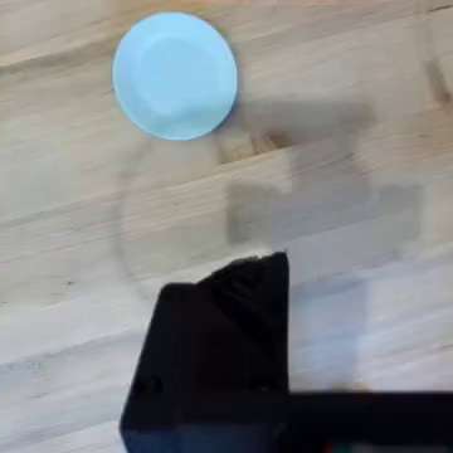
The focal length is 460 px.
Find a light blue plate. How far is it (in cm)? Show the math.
Pixel: (175, 76)
Endpoints: (113, 76), (237, 76)
Size in the image = 237 - 113 = 124 px
Real size ≈ 11.4 cm
Depth = focal length · real size / size in the image = 460 · 11.4 / 124 = 42.3 cm
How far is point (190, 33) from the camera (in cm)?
42.4
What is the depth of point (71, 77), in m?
0.430
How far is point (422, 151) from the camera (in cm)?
46.2
